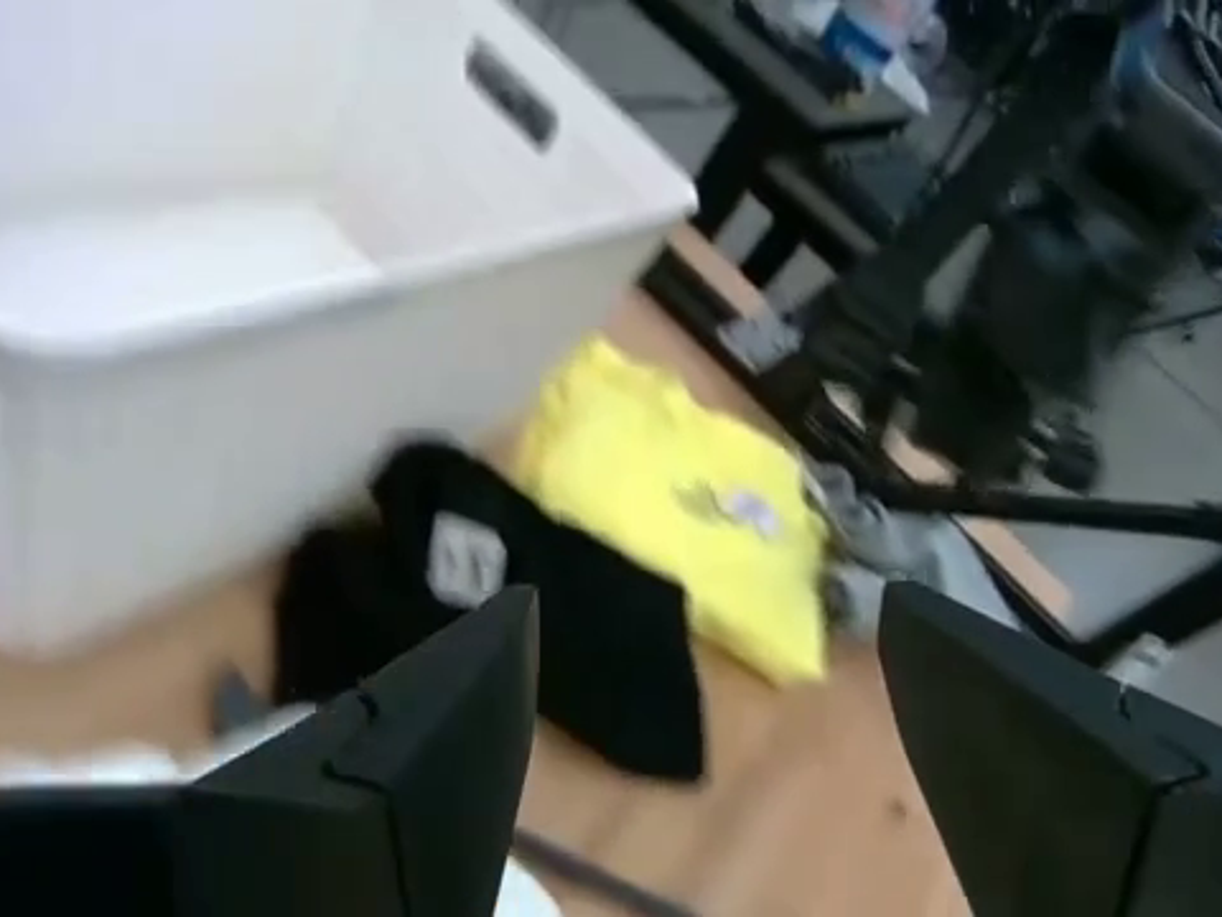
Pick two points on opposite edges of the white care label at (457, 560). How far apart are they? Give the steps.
Physical size ≈ 4.1 cm
Edge pixels: (428, 560), (505, 560)
Size in the image = 505 − 428 = 77 px
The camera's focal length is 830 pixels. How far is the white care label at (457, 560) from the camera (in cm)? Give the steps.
Depth = focal length × physical size ÷ size in the image = 830 × 4.1 ÷ 77 = 44.2 cm
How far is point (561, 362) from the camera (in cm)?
54.0
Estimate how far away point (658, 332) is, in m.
0.80
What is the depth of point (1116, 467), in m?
3.65
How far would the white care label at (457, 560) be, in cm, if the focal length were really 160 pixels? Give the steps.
Depth = focal length × physical size ÷ size in the image = 160 × 4.1 ÷ 77 = 8.5 cm
